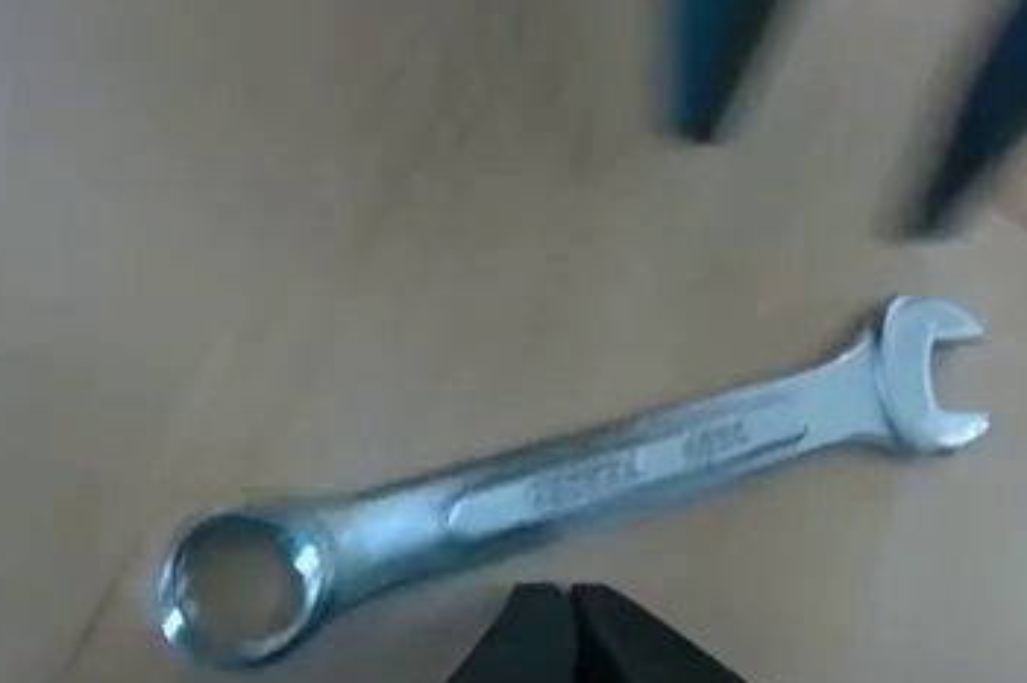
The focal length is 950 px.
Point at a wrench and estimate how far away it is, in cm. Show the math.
Position in the image: (394, 534)
Endpoints: (156, 612), (927, 373)
Apparent span = sqrt((927 - 156)^2 + (612 - 373)^2) = 807 px
Physical span: about 9.5 cm
Depth = focal length * physical span / apparent span = 950 * 9.5 / 807 = 11.2 cm
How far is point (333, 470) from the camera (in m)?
0.103
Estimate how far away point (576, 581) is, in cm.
11.2
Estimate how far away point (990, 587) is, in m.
0.129
